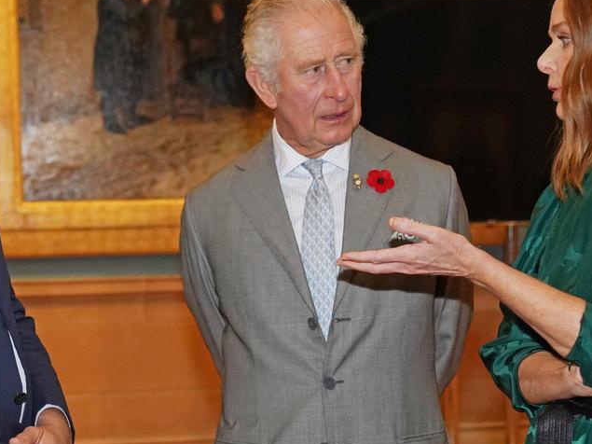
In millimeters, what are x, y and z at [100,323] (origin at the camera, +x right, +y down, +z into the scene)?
(-1094, 565, 6109)

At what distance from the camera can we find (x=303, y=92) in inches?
106

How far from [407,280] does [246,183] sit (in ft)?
1.52

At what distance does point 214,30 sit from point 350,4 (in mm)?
1227

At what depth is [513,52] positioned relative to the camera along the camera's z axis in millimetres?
5298

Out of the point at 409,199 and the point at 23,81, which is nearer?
the point at 409,199

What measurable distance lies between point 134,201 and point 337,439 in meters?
3.77

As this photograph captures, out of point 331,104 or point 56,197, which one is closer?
point 331,104

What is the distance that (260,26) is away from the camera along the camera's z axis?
2.80 metres

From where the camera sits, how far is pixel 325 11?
2744mm

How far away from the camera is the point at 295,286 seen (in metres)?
2.57

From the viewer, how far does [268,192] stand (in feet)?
8.80

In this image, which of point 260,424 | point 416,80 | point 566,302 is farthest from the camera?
point 416,80

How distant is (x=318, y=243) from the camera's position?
2626mm

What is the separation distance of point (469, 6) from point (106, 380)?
2813 mm

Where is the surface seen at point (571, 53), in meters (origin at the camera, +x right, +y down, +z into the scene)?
(0.56, -0.34, 2.28)

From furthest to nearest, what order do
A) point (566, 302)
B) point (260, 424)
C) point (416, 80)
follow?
point (416, 80)
point (260, 424)
point (566, 302)

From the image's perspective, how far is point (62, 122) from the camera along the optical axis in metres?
6.03

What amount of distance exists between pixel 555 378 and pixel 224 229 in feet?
2.94

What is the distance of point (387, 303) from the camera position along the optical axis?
8.45 ft

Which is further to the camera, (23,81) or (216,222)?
(23,81)

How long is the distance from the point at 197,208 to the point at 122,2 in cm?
354

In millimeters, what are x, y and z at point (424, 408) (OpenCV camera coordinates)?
(304, 439, 2598)
